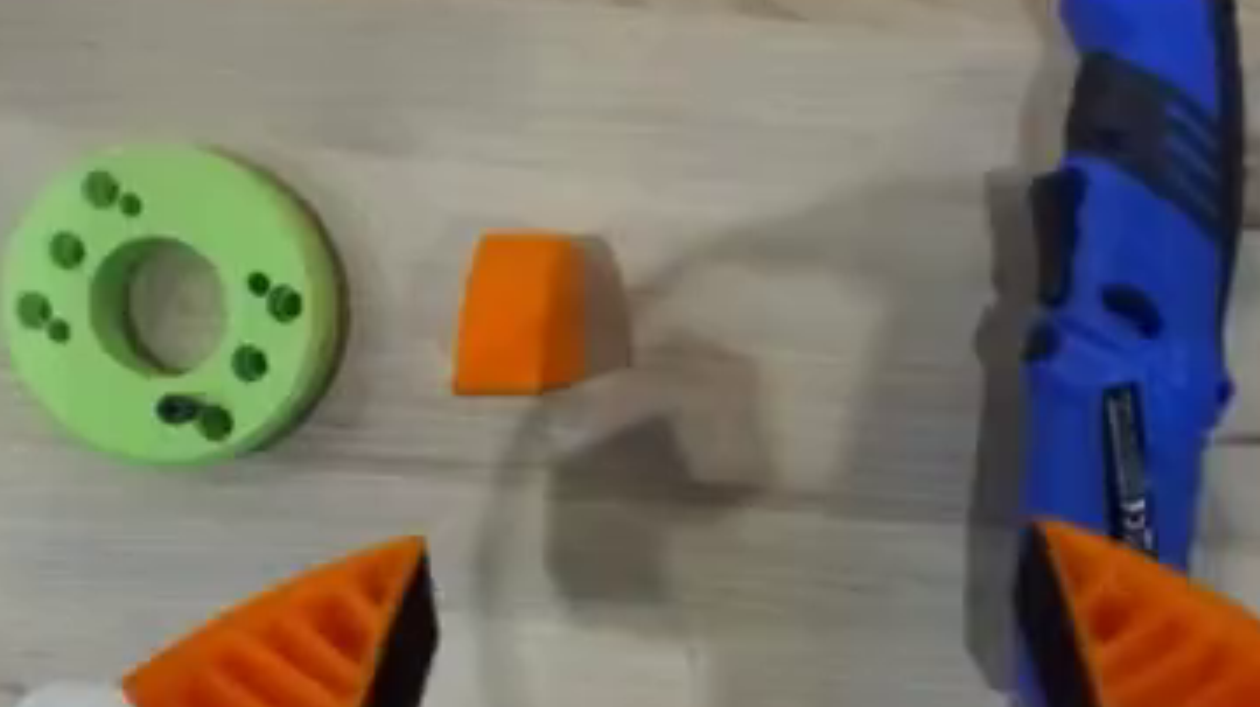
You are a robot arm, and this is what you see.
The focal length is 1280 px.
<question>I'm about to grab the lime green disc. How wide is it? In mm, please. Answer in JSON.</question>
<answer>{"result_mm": 91}</answer>
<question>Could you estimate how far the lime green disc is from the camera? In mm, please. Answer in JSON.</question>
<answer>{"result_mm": 345}</answer>
